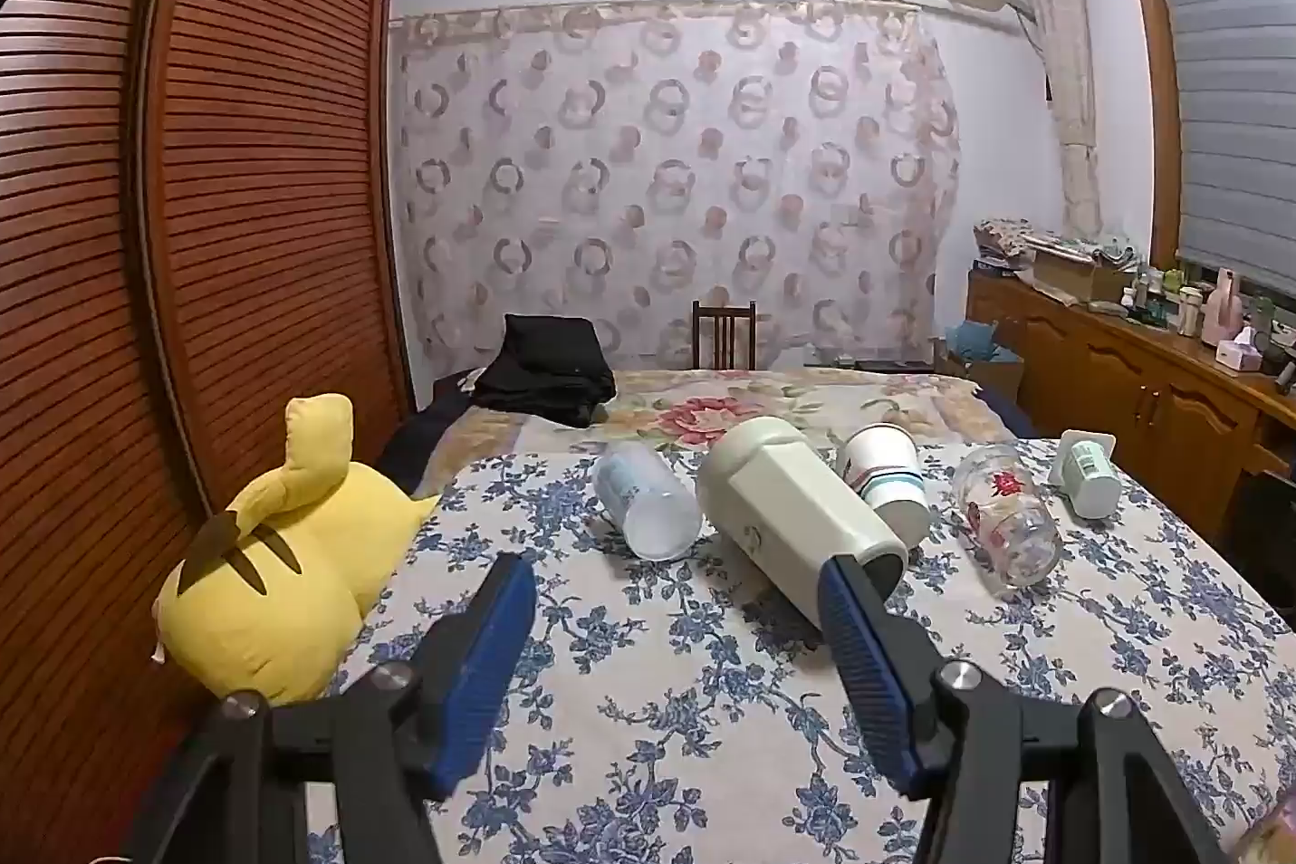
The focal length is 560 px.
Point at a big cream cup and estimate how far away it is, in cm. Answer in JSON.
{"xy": [796, 517], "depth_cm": 30.7}
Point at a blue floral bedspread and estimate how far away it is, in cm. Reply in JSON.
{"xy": [684, 725], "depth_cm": 24.8}
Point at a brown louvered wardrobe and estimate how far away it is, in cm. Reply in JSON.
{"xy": [230, 181], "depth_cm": 58.5}
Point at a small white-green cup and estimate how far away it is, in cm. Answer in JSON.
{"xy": [1088, 471], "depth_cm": 38.3}
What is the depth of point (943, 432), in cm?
118.1
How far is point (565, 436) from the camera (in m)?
1.170
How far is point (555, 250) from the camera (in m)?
2.061
